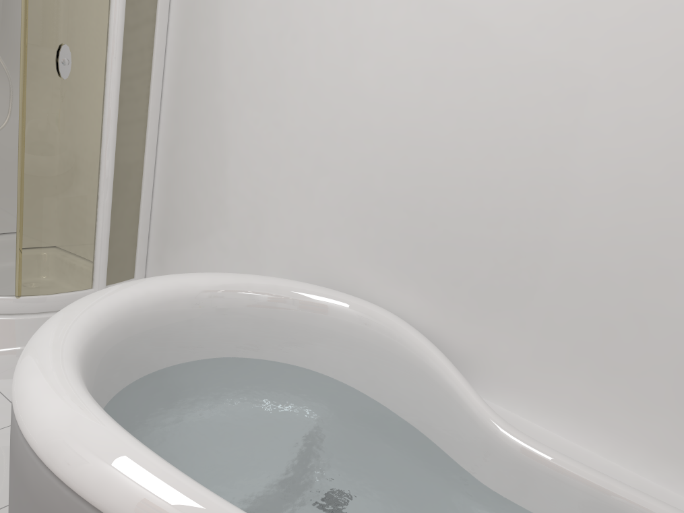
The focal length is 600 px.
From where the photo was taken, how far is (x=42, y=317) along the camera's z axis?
2133 mm

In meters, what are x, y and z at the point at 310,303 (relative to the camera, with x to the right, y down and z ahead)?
(-0.09, 0.13, 1.70)

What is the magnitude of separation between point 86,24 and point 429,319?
1.44 meters

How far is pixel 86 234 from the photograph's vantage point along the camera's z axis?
2175 mm

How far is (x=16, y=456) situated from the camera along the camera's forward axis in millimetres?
1046

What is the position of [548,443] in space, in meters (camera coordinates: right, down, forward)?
(0.51, 0.46, 1.46)

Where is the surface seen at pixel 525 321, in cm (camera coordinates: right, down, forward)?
(47, 17, 152)

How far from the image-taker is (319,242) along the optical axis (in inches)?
74.7

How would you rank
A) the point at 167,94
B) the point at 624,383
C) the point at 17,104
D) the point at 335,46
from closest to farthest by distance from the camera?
the point at 624,383
the point at 335,46
the point at 167,94
the point at 17,104

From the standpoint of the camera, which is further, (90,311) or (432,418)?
(432,418)

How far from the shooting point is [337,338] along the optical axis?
168cm

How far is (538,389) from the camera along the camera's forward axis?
1.53 m

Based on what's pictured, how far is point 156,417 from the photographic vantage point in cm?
136

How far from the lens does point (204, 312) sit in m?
1.62

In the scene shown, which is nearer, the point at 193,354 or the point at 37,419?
the point at 37,419

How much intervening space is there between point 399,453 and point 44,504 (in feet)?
2.50

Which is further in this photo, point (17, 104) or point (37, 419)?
point (17, 104)

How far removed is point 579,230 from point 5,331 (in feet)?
6.21

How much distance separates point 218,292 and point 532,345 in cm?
84

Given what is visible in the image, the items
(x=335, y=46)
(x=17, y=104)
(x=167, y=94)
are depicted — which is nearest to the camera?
(x=335, y=46)

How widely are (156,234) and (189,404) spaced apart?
1.14 metres

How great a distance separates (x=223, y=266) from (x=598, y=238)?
131cm

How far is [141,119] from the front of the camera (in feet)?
7.28
